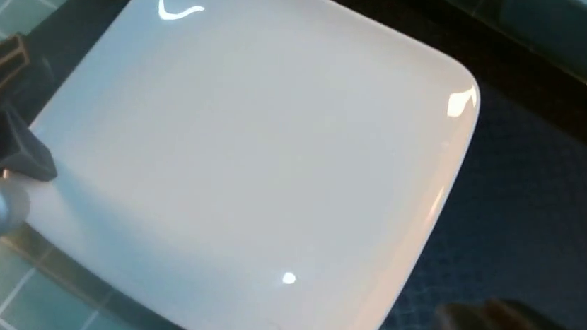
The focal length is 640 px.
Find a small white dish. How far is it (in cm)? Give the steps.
Position in the image: (254, 125)
Endpoints: (70, 75), (423, 244)
Size in the image = √((423 - 70)² + (244 - 75)²) = 391 px
Physical size ≈ 24.8 cm
Distance from the camera = focal length · physical size / size in the image = 640 · 24.8 / 391 = 40.6 cm
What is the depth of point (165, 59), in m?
0.431
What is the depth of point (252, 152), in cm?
40.9
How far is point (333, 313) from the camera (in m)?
0.375
